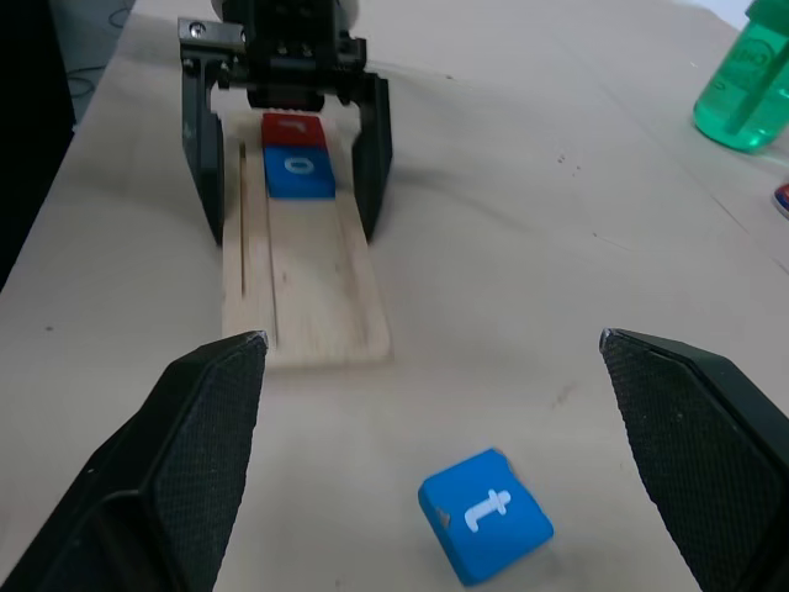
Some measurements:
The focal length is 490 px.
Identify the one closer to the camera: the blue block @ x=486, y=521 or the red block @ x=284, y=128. blue block
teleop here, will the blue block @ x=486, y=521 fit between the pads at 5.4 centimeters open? Yes.
